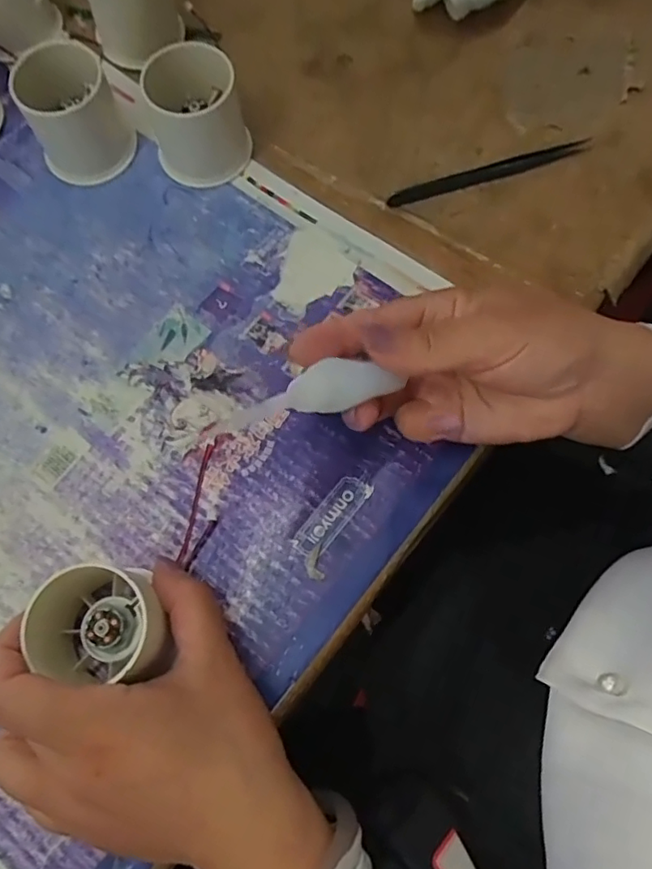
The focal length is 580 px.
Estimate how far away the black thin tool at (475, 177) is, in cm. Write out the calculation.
Edge pixels: (385, 202), (589, 144)
Physical size across the view: about 12.4 cm
Size in the image = sqrt((589 - 385)^2 + (202 - 144)^2) = 212 px
Depth = focal length * physical size / size in the image = 580 * 12.4 / 212 = 33.9 cm
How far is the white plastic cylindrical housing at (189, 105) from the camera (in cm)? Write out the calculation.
Edge pixels: (179, 42), (215, 187)
Physical size across the view: about 8.7 cm
Size in the image = sqrt((215 - 179)^2 + (187 - 42)^2) = 149 px
Depth = focal length * physical size / size in the image = 580 * 8.7 / 149 = 33.9 cm
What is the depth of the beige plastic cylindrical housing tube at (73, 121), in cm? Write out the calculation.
Edge pixels: (38, 44), (107, 181)
Physical size across the view: about 9.0 cm
Size in the image = sqrt((107 - 38)^2 + (181 - 44)^2) = 153 px
Depth = focal length * physical size / size in the image = 580 * 9.0 / 153 = 34.1 cm
